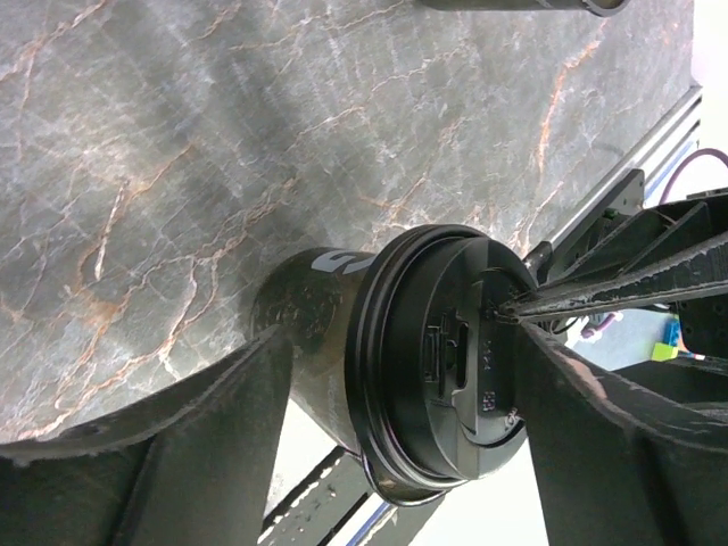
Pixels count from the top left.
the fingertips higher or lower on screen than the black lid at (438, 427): higher
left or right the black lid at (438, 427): right
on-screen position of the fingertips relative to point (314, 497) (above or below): above
